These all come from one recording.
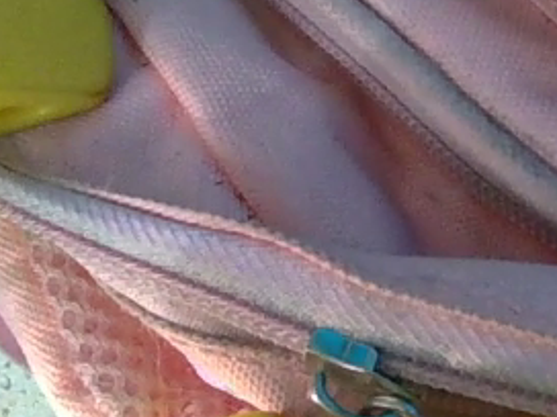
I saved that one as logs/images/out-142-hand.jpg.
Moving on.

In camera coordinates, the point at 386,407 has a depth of 81 mm.
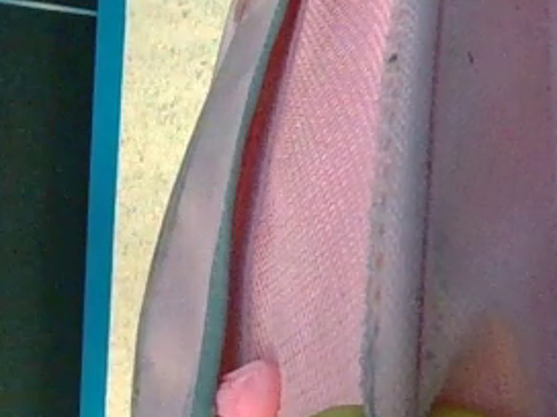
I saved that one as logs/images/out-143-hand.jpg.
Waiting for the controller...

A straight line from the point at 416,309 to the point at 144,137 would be 483 mm long.
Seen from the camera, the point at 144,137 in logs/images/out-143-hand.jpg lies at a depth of 554 mm.
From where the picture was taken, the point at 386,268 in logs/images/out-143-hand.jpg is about 87 mm away.
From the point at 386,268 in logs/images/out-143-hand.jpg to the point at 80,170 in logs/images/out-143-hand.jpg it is 601 mm.
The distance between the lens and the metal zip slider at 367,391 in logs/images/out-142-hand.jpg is 80 mm.
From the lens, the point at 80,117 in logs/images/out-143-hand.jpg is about 657 mm away.
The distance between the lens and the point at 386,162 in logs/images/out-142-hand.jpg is 97 mm.
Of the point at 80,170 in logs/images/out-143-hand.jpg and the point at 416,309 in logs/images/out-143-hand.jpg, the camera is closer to the point at 416,309 in logs/images/out-143-hand.jpg.
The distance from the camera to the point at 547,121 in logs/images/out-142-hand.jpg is 87 mm.
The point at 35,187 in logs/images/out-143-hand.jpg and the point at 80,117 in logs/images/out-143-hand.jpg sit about 64 mm from each other.
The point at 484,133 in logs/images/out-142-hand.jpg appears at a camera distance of 90 mm.
